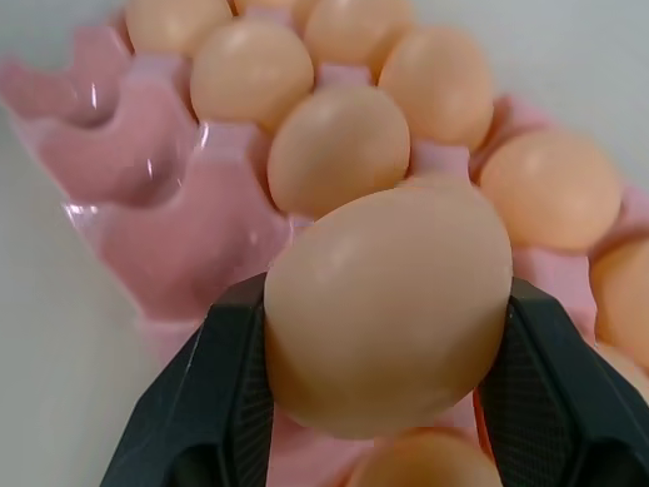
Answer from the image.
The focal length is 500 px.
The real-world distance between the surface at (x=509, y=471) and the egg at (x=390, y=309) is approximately 3 cm.
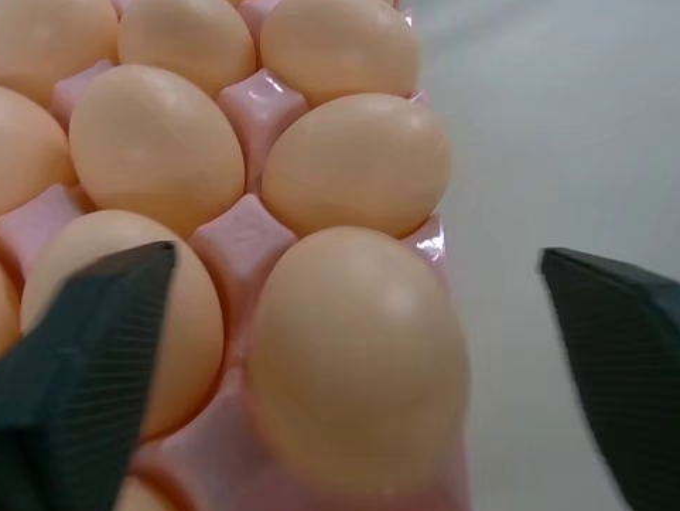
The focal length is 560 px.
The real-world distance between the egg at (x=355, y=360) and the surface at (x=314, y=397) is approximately 1 cm.
